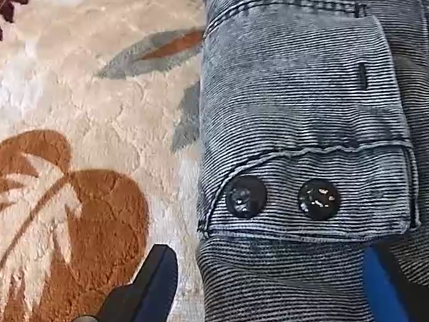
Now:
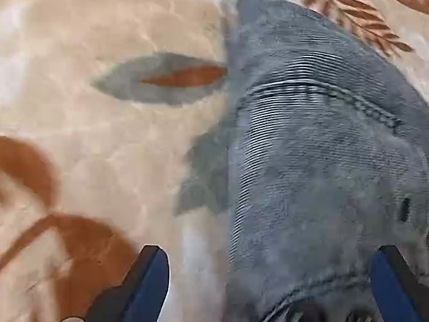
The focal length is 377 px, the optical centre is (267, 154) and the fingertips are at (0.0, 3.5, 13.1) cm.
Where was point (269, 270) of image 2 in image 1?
[212, 160]
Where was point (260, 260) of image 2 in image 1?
[207, 155]
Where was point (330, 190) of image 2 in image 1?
[266, 75]
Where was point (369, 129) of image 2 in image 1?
[312, 17]
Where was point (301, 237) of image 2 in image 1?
[236, 122]
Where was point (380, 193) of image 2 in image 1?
[327, 66]
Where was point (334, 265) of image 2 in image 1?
[273, 140]
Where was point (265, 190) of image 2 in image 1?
[211, 95]
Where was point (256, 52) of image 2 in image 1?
[212, 0]
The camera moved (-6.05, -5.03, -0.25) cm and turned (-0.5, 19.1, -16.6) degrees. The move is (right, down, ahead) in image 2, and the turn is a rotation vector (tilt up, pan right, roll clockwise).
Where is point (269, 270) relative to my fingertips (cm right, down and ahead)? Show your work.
In image 1: (212, 160)
Lens distortion: small
With the camera's turn undone = (212, 160) rotated by (0.5, -19.1, 16.6) degrees = (75, 120)
Parallax in x = 75 - 269 = -194 px
Pixels from centre = 75 - 267 = -192 px
Depth = (focal length * move right - pixels from centre * move ahead) / parallax = (377 * (-6.05) - (-192) * (-0.25)) / (-194) = (-2280.85 - 48) / (-194) = -2328.85 / (-194) = 12.0 cm
Right of the camera = (x - centre x) * depth / focal length = (269 - 267) * 12.0 / 377 = 0.1 cm
Down from the camera = (y - centre y) * depth / focal length = (270 - 154) * 12.0 / 377 = 3.7 cm
From the fingertips = (right, down, depth) - fingertips = (0.1, 3.7, 12.0) - (0.0, 3.5, 13.1) = (0.1, 0.2, -1.1) cm
Would the fingertips close on that exact spot? yes
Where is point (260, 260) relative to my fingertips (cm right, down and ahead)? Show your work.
In image 1: (207, 155)
Lens distortion: small
With the camera's turn undone = (207, 155) rotated by (0.5, -19.1, 16.6) degrees = (70, 113)
Parallax in x = 70 - 260 = -190 px
Pixels from centre = 70 - 267 = -197 px
Depth = (focal length * move right - pixels from centre * move ahead) / parallax = (377 * (-6.05) - (-197) * (-0.25)) / (-190) = (-2280.85 - 49.25) / (-190) = -2330.1 / (-190) = 12.3 cm
Right of the camera = (x - centre x) * depth / focal length = (260 - 267) * 12.3 / 377 = -0.2 cm
Down from the camera = (y - centre y) * depth / focal length = (260 - 154) * 12.3 / 377 = 3.5 cm
From the fingertips = (right, down, depth) - fingertips = (-0.2, 3.5, 12.3) - (0.0, 3.5, 13.1) = (-0.2, 0.0, -0.8) cm
Would the fingertips close on that exact spot? yes
